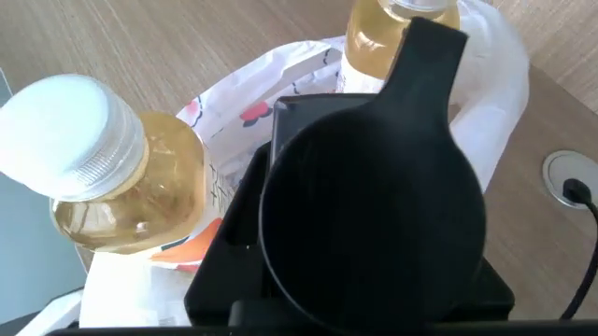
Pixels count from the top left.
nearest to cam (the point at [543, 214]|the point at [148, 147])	the point at [148, 147]
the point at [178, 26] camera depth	0.332 m
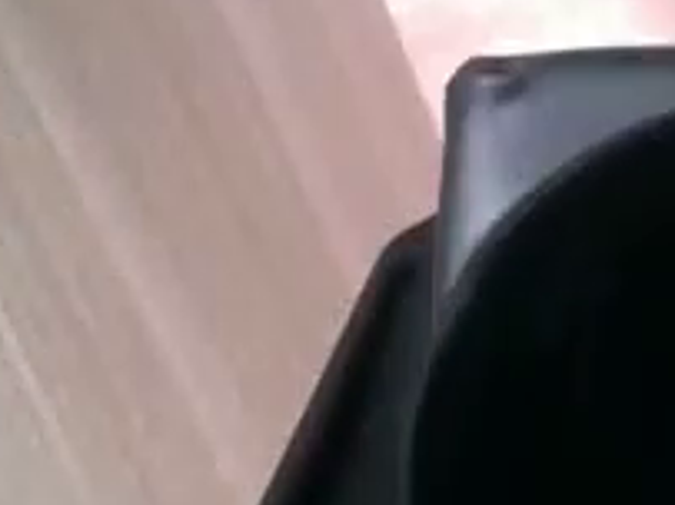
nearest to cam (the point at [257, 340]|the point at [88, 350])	the point at [88, 350]
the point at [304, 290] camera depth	0.472 m
